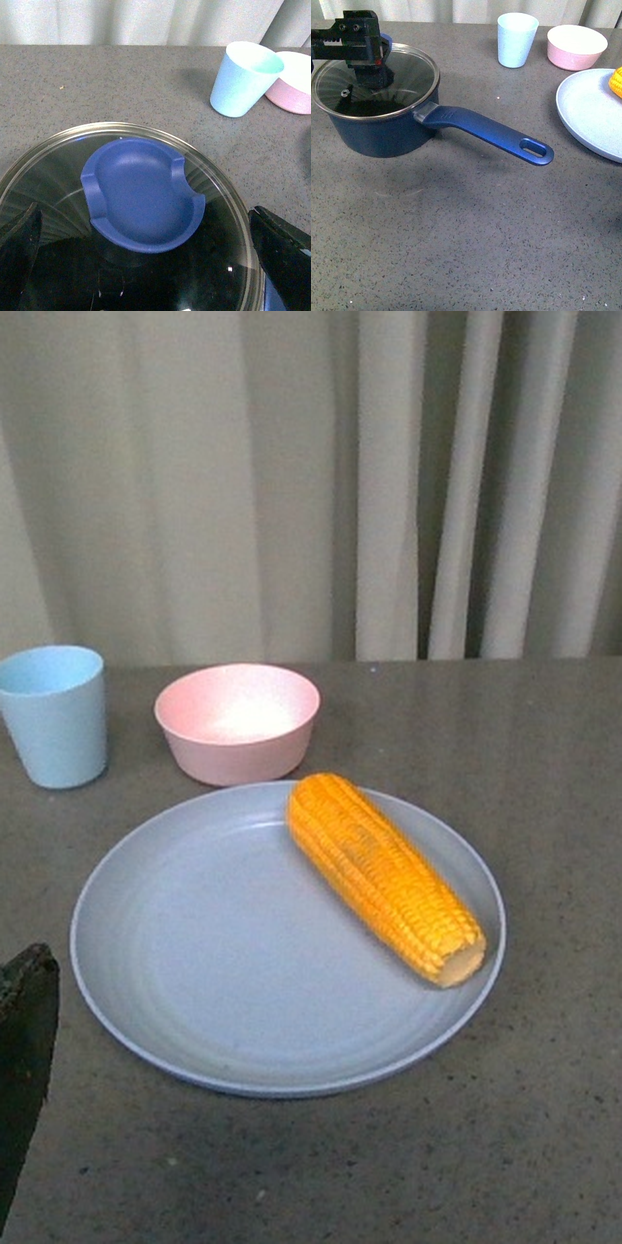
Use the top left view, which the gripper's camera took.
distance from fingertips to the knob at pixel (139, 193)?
2.4 cm
